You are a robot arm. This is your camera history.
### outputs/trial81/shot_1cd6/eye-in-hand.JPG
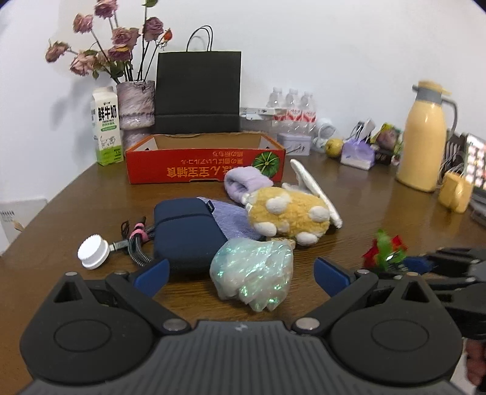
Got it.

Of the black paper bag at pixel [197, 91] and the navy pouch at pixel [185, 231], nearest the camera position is the navy pouch.
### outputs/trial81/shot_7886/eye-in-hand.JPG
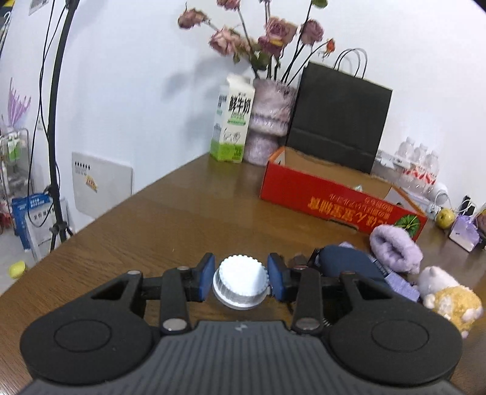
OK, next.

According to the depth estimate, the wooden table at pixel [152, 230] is 25 centimetres from the camera.
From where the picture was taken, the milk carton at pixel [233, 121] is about 55 centimetres away.
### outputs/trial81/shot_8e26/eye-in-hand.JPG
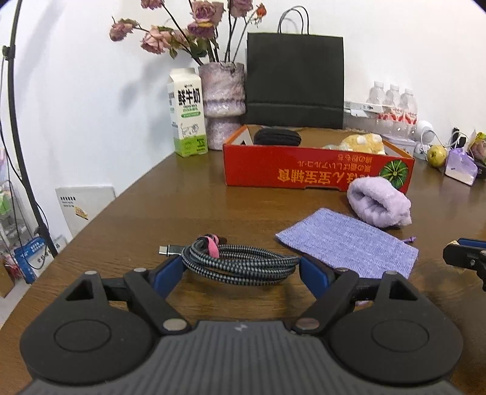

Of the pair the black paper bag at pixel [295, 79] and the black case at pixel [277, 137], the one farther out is the black paper bag.
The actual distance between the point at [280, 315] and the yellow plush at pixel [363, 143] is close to 30 centimetres.
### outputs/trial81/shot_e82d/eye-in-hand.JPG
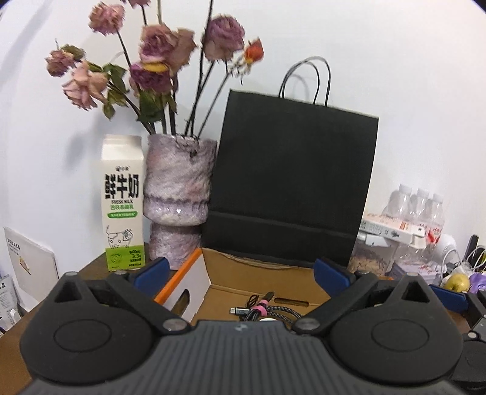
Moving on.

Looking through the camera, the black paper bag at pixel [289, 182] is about 34 centimetres away.
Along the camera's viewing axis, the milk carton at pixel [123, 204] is 33 centimetres out.
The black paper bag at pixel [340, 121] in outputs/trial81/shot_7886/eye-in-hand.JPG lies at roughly 54 centimetres from the camera.
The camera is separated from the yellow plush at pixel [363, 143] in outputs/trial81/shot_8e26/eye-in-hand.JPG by 32 centimetres.
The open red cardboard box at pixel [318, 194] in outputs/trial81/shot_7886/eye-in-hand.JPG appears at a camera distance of 36 centimetres.
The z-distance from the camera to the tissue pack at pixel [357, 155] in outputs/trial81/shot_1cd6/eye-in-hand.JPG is 62 centimetres.
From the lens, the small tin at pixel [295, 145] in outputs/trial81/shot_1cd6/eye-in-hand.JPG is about 70 centimetres away.
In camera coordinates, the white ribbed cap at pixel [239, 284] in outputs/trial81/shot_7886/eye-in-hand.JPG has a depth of 14 centimetres.
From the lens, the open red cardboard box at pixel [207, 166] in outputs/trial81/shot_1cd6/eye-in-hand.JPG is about 43 centimetres away.
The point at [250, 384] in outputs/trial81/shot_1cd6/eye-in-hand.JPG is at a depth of 4 centimetres.
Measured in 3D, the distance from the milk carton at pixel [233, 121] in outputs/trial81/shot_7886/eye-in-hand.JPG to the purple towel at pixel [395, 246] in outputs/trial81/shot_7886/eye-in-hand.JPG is 46 centimetres.
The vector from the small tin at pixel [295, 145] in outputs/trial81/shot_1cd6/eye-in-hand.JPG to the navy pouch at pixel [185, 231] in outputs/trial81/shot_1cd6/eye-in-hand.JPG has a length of 57 centimetres.
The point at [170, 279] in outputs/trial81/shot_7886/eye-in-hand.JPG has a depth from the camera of 9 centimetres.
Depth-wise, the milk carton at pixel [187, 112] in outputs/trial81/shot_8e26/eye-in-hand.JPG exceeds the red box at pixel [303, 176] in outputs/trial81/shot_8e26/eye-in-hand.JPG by 17 centimetres.
